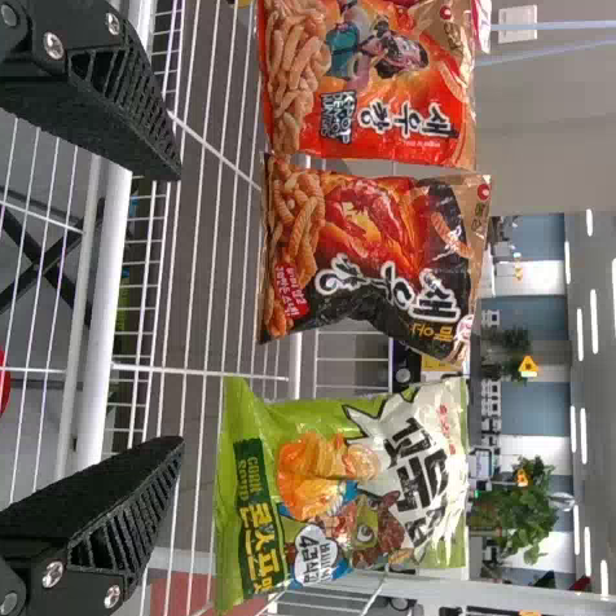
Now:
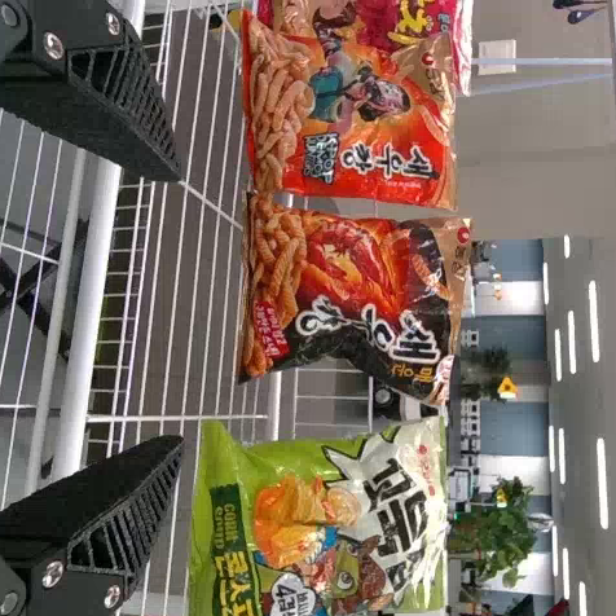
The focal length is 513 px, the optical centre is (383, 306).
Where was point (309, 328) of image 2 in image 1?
[329, 287]
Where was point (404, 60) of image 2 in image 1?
[421, 14]
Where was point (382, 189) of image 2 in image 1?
[400, 149]
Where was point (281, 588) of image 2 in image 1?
[304, 538]
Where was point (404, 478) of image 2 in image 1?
[424, 436]
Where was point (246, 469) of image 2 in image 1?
[268, 424]
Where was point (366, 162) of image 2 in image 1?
[384, 121]
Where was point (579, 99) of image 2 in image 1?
[602, 66]
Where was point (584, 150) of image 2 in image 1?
[608, 120]
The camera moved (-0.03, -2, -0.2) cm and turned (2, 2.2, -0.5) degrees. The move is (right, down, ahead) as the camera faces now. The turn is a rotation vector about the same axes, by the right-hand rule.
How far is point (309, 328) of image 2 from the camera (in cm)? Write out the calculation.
Same point in image 1: (329, 287)
Lens distortion: small
With the camera's turn undone = (329, 287) rotated by (-2, -2.2, 0.5) degrees = (309, 304)
Shift in y = 304 - 328 = -24 px
Pixels from centre = 304 - 306 = -2 px
Depth = (focal length * move down - pixels from centre * move ahead) / shift = (513 * (-2) - (-2) * (-0.2)) / (-24) = (-1026 - 0.4) / (-24) = -1026.4 / (-24) = 42.8 cm
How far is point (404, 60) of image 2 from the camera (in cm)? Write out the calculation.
Same point in image 1: (421, 14)
Lens distortion: small
With the camera's turn undone = (421, 14) rotated by (-2, -2.2, 0.5) degrees = (403, 38)
Shift in y = 38 - 60 = -22 px
Pixels from centre = 38 - 306 = -268 px
Depth = (focal length * move down - pixels from centre * move ahead) / shift = (513 * (-2) - (-268) * (-0.2)) / (-22) = (-1026 - 53.6) / (-22) = -1079.6 / (-22) = 49.1 cm
